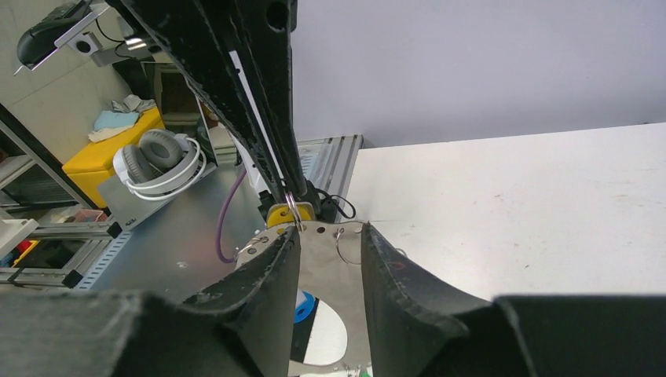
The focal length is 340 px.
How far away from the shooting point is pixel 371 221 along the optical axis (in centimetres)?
56.7

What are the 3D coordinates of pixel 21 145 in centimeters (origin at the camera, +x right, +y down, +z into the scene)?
(-194.3, -28.4, 209.1)

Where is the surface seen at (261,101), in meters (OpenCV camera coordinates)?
(-0.027, -0.033, 0.126)

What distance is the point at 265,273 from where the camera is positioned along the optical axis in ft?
0.30

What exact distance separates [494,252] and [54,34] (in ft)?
2.39

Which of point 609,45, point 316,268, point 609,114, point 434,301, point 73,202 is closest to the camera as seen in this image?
point 434,301

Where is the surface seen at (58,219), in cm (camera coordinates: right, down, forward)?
(-199.1, 20.4, 242.7)

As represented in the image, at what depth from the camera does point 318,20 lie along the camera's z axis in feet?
2.04

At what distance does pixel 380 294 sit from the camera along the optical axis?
0.09 meters

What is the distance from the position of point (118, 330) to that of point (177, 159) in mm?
898

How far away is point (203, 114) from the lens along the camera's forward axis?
74.5 centimetres

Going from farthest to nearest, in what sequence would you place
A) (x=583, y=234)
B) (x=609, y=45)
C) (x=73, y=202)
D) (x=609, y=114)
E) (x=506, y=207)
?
(x=73, y=202), (x=609, y=114), (x=609, y=45), (x=506, y=207), (x=583, y=234)

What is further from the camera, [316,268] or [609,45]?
[609,45]

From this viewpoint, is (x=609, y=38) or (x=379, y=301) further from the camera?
(x=609, y=38)

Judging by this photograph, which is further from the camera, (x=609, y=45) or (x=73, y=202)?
(x=73, y=202)

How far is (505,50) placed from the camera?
0.59m

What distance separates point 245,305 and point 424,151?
0.64m

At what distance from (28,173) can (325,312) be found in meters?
2.85

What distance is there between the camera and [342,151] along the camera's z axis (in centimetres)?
74.4

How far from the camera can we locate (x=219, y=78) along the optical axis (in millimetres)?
116

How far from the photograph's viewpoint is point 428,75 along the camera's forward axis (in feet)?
2.13

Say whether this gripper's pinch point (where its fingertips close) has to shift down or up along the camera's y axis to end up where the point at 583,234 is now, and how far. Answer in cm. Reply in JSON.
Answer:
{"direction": "down", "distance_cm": 3.9}

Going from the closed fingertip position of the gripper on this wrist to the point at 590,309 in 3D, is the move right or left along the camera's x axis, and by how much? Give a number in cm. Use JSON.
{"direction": "right", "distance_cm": 2.6}

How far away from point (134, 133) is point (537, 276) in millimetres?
2550

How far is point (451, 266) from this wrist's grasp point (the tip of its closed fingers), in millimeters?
364

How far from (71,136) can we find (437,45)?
259.0 centimetres

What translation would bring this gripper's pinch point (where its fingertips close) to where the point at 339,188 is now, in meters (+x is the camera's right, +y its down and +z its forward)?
(0.013, -0.024, 0.501)
